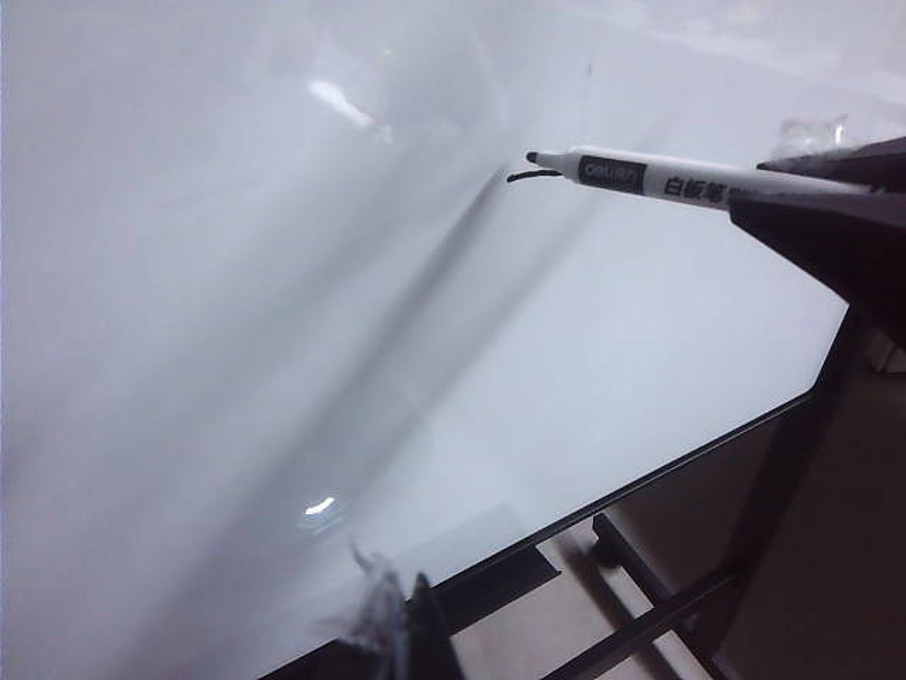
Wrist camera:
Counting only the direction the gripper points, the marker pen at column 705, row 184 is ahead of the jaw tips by 15.6 cm.
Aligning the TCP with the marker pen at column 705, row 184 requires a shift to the right.
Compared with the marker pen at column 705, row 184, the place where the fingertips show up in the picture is lower.
